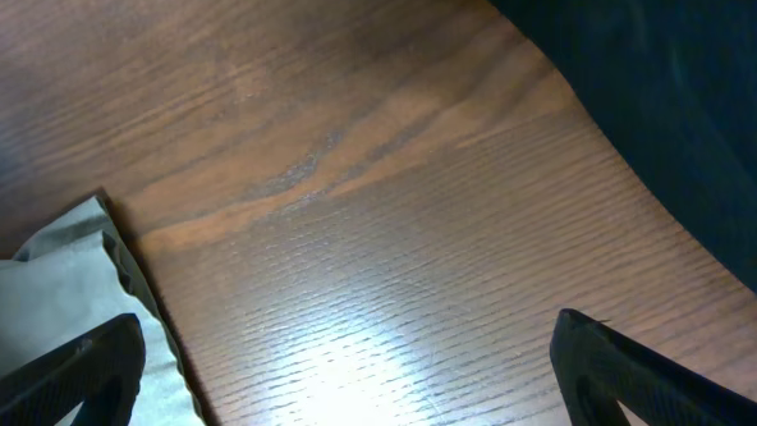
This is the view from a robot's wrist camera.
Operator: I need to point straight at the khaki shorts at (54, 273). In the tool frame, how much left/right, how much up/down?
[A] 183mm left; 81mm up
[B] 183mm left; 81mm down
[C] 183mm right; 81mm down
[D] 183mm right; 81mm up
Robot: B
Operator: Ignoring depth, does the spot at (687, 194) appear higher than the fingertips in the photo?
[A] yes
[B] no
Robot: A
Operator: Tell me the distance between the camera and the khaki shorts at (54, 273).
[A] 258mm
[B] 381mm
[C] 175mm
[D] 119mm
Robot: A
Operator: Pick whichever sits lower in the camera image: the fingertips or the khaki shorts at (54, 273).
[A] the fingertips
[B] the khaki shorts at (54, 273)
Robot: A
